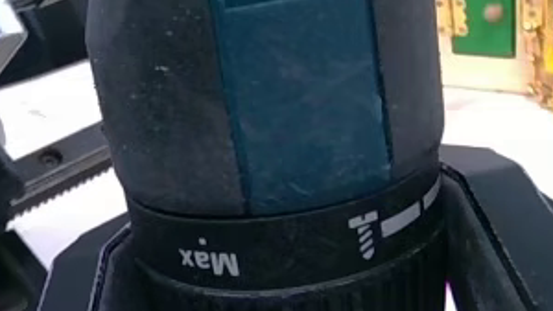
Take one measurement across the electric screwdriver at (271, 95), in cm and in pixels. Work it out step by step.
True span ≈ 3.4 cm
Opposite edges: (104, 114), (438, 78)
Apparent span = √((438 − 104)² + (114 − 78)²) = 336 px
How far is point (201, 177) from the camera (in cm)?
7.0
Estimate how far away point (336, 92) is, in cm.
6.8
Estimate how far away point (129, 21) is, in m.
0.068
